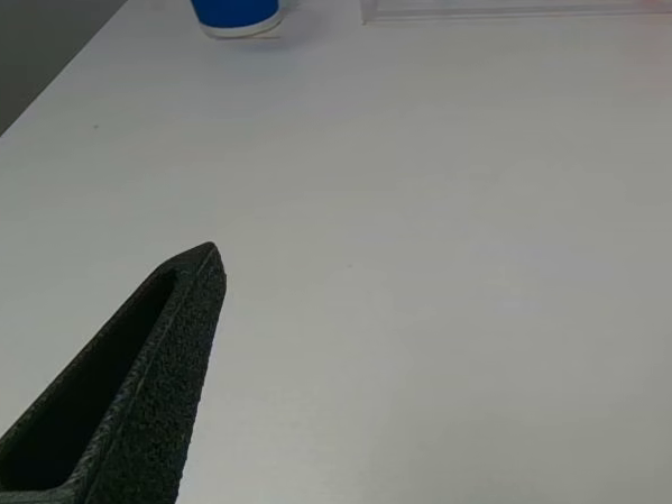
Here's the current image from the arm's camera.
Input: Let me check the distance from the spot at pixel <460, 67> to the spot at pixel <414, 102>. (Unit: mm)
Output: 51
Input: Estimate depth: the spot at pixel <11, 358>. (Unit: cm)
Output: 31
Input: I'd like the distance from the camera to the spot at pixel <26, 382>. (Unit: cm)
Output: 30
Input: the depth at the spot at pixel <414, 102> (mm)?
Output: 433
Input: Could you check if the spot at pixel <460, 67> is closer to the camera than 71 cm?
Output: Yep.
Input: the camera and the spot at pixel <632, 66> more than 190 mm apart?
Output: Yep.
